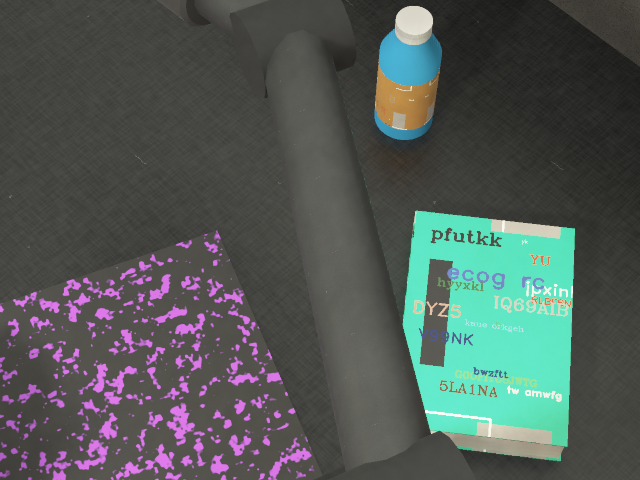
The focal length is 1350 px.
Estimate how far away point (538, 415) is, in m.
1.016
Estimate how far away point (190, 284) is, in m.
1.102
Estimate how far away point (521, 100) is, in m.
1.203
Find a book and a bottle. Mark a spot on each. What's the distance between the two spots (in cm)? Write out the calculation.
Book: pixel (492, 331), depth ≈ 105.1 cm
Bottle: pixel (408, 76), depth ≈ 110.1 cm
Difference across the image ≈ 21.4 cm
Depth difference = 110.1 − 105.1 = 5.0 cm
Distance = √(difference across the image² + depth difference²) = √(21.4² + 5.0²) = 22.0 cm
